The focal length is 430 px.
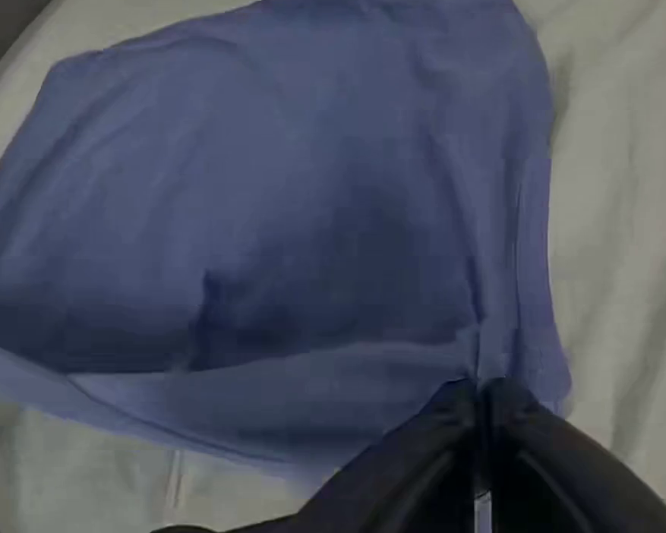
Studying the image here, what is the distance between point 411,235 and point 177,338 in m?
0.155

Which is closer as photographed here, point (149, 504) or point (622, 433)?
point (622, 433)

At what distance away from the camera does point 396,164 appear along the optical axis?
0.254 m

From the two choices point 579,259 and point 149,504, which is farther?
point 149,504

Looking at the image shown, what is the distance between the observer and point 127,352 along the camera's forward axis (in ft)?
0.895

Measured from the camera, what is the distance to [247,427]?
216 mm

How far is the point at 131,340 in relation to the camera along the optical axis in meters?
0.276

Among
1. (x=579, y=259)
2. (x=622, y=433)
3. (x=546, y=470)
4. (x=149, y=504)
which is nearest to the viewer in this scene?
(x=546, y=470)

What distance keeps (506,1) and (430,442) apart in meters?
0.357

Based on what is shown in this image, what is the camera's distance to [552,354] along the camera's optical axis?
189 mm

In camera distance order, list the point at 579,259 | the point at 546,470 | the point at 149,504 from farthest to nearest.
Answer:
the point at 149,504 > the point at 579,259 > the point at 546,470

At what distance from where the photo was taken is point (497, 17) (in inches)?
11.22

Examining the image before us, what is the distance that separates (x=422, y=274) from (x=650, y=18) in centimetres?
31.0

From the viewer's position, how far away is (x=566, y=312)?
7.80 inches

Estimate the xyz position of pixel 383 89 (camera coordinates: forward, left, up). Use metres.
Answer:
(0.282, -0.030, 0.122)

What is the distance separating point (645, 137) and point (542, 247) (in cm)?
11.7

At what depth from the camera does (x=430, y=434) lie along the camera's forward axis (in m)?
0.083

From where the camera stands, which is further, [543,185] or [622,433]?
[543,185]

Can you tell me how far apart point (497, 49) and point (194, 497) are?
1.167 feet

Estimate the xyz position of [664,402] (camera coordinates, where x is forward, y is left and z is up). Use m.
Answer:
(0.161, -0.154, -0.074)

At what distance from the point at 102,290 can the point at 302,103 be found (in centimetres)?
19.8

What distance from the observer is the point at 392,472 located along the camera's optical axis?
0.242ft

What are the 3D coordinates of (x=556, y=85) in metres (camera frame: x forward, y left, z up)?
(0.256, -0.152, 0.129)
